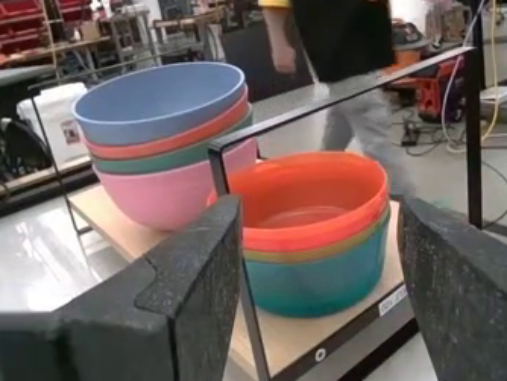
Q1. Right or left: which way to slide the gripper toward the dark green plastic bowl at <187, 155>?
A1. left

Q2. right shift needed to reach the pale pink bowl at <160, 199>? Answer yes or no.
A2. no

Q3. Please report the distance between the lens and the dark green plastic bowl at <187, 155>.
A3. 39.3cm

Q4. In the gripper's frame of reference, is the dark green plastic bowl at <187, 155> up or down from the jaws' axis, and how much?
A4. 9.9cm down

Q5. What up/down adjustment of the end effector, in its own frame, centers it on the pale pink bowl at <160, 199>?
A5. 13.8cm down

